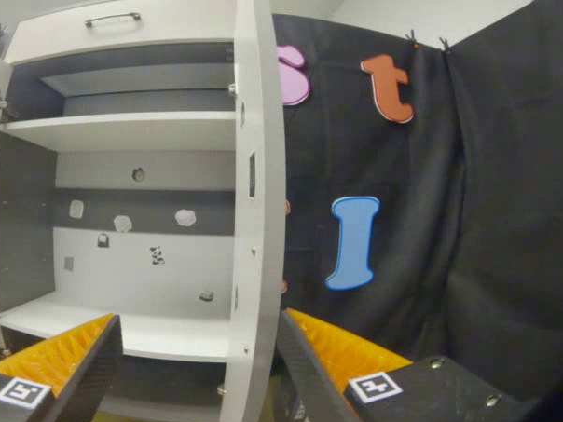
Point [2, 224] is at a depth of 39.4 cm.
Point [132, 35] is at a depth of 39.1 cm.
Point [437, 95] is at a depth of 85.5 cm.
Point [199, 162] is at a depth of 68.4 cm.
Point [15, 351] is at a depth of 37.8 cm.
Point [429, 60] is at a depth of 86.1 cm.
